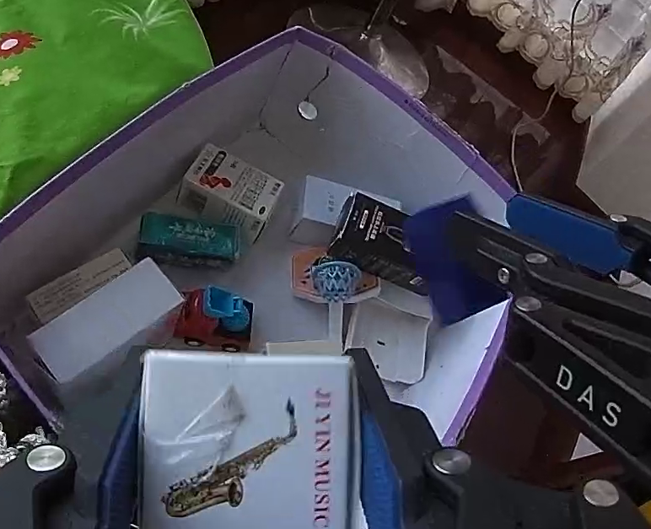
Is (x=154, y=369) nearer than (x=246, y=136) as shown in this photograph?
Yes

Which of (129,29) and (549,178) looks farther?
(549,178)

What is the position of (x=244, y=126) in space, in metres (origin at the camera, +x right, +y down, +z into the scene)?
(-0.068, -0.116, 0.427)

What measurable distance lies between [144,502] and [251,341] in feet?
0.91

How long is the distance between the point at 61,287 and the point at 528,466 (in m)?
1.02

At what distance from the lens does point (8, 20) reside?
281mm

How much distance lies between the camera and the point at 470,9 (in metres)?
1.54

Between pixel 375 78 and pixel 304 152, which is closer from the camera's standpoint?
pixel 375 78

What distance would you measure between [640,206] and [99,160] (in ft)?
4.80

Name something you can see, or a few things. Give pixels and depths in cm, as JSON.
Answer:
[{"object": "purple-rimmed white cardboard box", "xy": [120, 148], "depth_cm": 27.4}, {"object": "green pack", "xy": [189, 238], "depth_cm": 34.3}]

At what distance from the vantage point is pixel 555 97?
1529 mm

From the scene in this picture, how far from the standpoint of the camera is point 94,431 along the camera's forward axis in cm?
7.9

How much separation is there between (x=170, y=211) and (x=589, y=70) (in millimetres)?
1520

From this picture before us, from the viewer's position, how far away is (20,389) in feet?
0.63

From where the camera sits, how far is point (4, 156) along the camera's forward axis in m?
0.24

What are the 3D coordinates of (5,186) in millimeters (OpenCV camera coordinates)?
(-165, -39, 232)

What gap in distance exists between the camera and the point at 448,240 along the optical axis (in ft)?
0.59

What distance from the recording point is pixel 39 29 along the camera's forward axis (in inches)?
11.31
